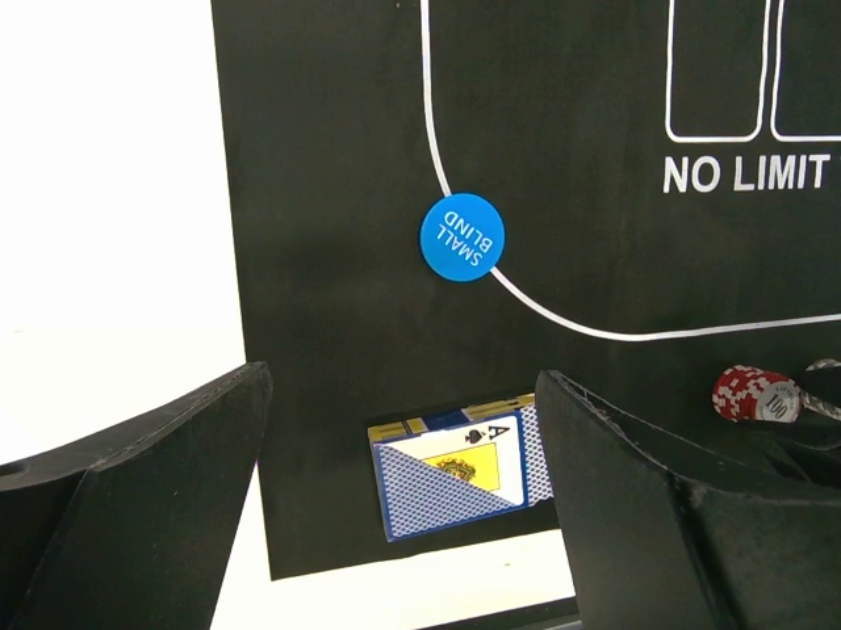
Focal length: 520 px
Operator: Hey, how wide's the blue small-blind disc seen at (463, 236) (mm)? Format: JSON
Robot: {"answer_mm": 51}
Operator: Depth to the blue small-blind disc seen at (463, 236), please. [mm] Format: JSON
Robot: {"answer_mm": 297}
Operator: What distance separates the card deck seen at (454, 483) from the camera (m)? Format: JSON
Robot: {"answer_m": 0.305}
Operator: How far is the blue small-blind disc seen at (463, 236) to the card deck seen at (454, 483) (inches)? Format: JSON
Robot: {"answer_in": 5.7}
